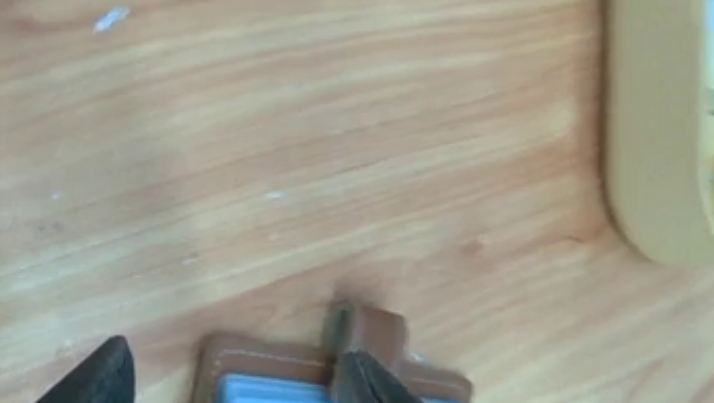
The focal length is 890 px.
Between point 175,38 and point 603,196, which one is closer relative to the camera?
point 175,38

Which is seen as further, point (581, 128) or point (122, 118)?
point (581, 128)

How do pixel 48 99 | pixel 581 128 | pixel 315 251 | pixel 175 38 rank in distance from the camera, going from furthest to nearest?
pixel 581 128 > pixel 315 251 > pixel 175 38 > pixel 48 99

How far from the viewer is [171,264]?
0.23m

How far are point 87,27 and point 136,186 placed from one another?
0.04 metres

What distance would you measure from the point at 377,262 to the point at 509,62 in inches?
3.51

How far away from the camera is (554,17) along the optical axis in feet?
1.09

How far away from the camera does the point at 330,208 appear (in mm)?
267

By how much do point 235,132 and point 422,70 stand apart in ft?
0.24

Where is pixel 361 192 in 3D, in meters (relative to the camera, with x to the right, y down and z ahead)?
(0.000, -0.003, 0.275)

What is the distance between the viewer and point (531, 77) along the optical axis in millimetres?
325

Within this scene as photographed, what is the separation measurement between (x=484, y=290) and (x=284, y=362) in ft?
0.29

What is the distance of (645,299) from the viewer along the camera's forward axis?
0.37m

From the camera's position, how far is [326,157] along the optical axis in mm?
266

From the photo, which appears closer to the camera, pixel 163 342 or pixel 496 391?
pixel 163 342

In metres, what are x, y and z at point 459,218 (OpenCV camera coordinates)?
(0.033, 0.006, 0.301)

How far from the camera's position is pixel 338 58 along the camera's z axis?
0.886 feet

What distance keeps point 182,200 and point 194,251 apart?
1.4 centimetres

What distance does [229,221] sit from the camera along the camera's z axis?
24.5 cm

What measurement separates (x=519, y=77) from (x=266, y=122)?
10.8cm

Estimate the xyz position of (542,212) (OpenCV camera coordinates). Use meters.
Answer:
(0.064, 0.004, 0.327)

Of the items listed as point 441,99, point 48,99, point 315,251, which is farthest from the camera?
point 441,99

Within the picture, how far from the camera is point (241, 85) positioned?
0.25 meters
